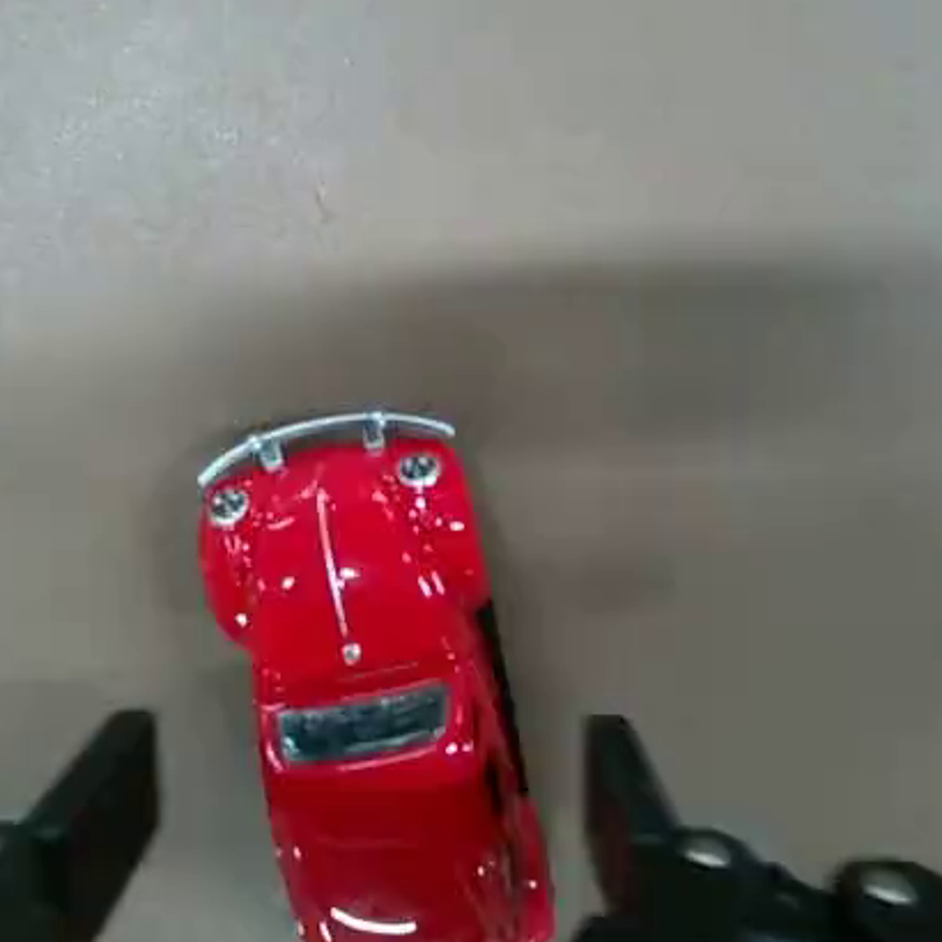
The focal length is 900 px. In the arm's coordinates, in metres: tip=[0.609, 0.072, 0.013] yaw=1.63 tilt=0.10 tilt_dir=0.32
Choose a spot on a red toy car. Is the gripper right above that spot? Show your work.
Red toy car: at (373, 738)
Going straight down, the gripper lands at: (375, 740)
Offset right in the image ≈ 0.001 m
Offset up in the image ≈ 0.014 m
Image right, in the arm's axes = (cos(yaw), sin(yaw)) = (cos(1.63), sin(1.63)) = (-0.059, 0.998)
Image up, in the arm's axes = (-sin(yaw), cos(yaw)) = (-0.998, -0.059)
Move = offset right × image right + offset up × image up = 0.001 × (-0.059, 0.998) + 0.014 × (-0.998, -0.059) = (-0.014, 0.000) m
New position = tip + move = (0.609, 0.072) + (-0.014, 0.000) = (0.595, 0.072) m
Distance to move = √((-0.014)² + 0.000²) = 0.014 m
Lined up (within 0.02 m)? 0.014 < 0.02, so yes
